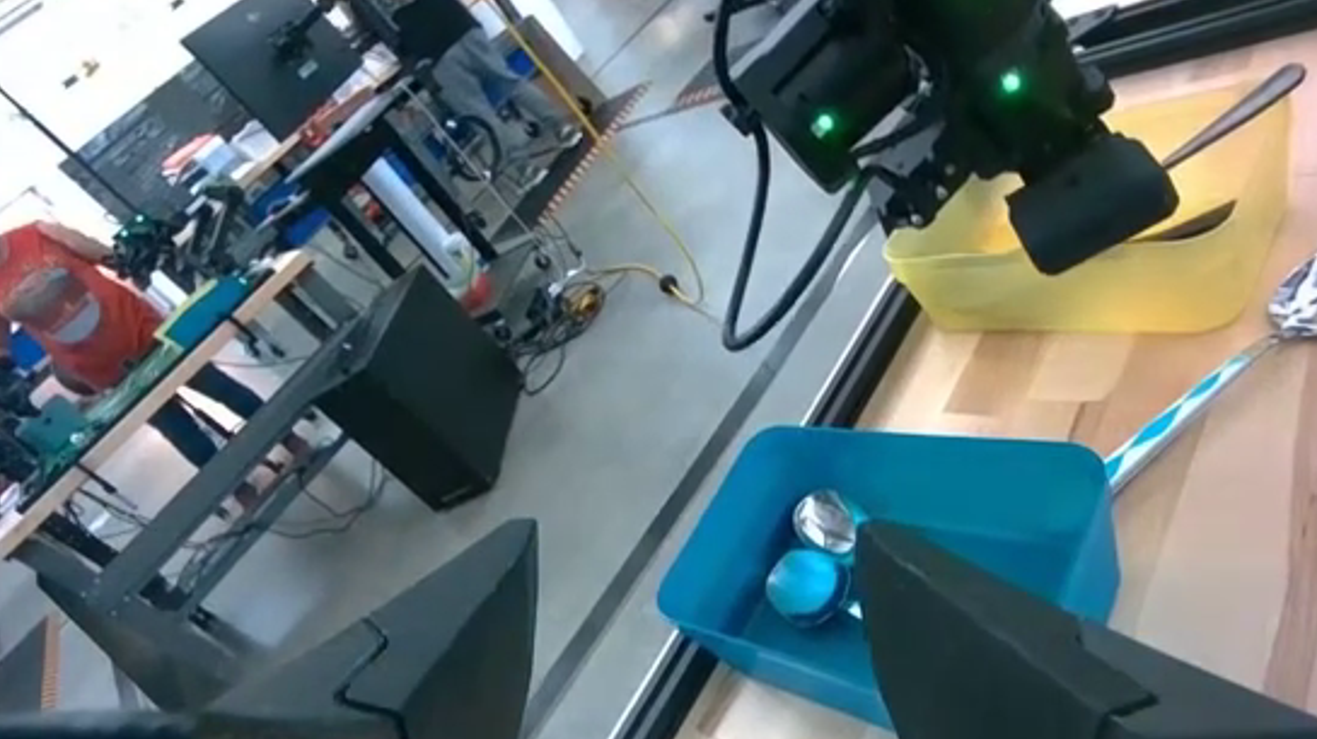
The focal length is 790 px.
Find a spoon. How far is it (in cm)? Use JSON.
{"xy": [810, 578], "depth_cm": 41.1}
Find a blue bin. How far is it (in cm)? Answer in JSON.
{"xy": [999, 496], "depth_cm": 35.8}
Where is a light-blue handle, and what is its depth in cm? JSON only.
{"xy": [1187, 416], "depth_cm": 35.6}
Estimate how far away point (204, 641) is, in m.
2.673
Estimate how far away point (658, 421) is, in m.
2.223
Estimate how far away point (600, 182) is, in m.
3.934
